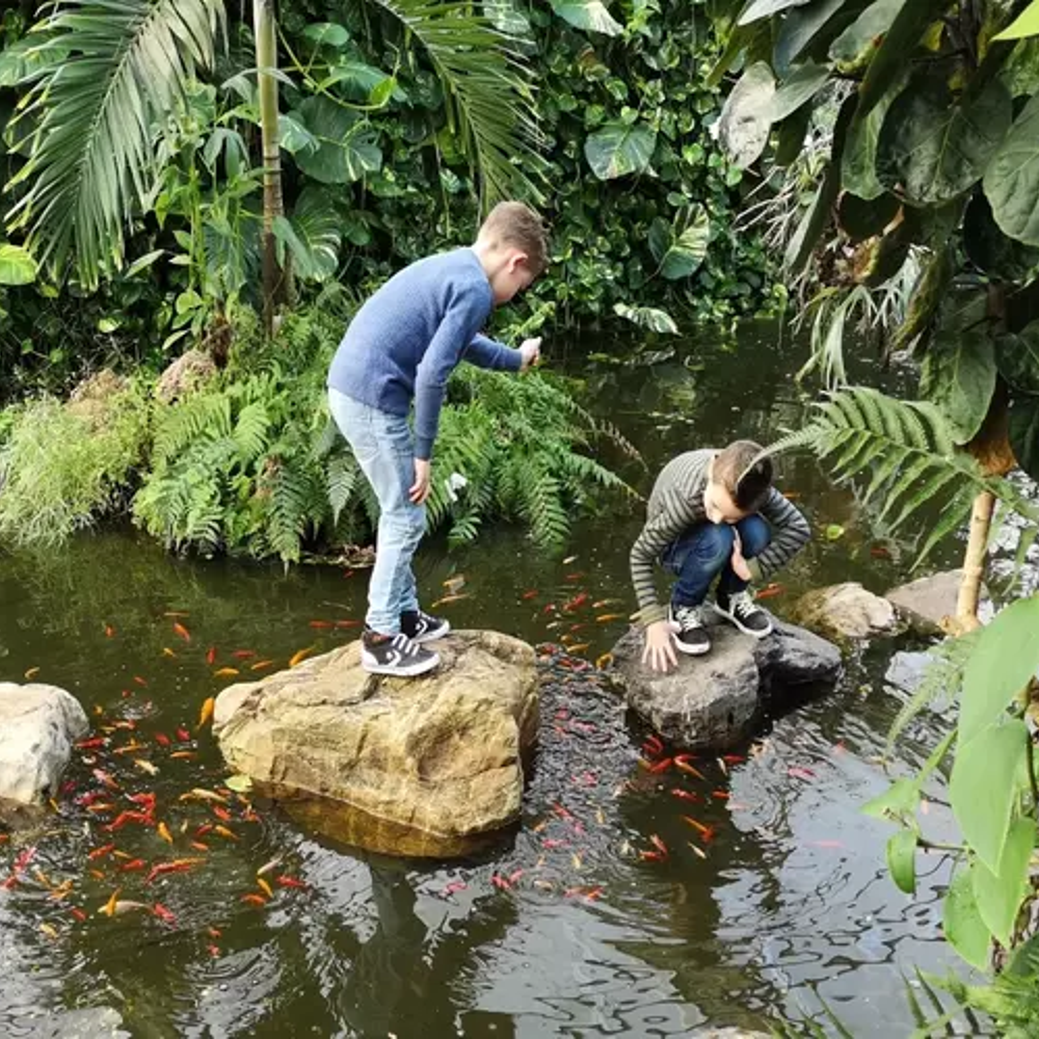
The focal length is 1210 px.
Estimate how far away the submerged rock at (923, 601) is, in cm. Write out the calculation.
Edges: (885, 595), (958, 595)
Physical span ≈ 28.6 cm
Apparent span = 958 - 885 = 73 px
Depth = focal length * physical span / apparent span = 1210 * 28.6 / 73 = 474.1 cm
